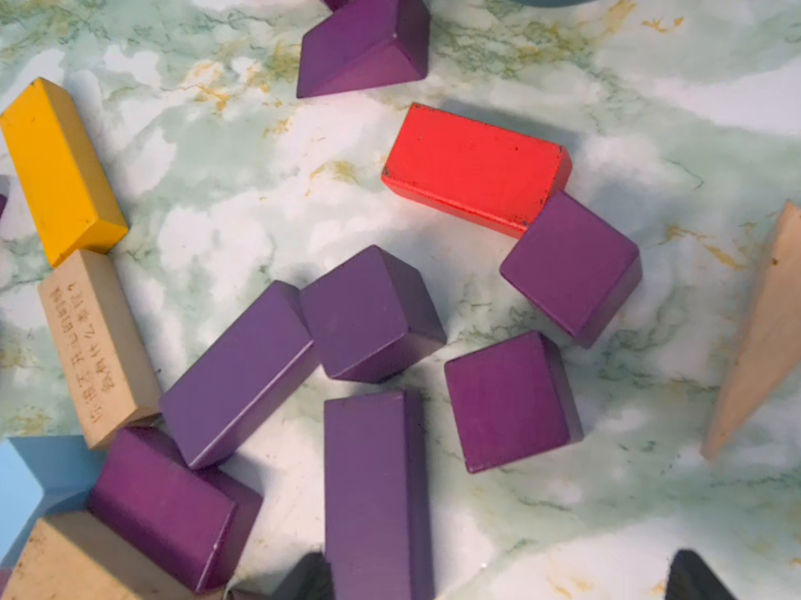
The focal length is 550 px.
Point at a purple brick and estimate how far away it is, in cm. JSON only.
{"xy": [259, 359], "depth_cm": 18.9}
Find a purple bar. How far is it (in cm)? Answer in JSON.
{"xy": [374, 432], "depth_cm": 17.1}
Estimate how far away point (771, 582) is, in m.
0.147
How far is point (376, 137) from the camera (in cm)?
21.4
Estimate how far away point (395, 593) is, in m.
0.158
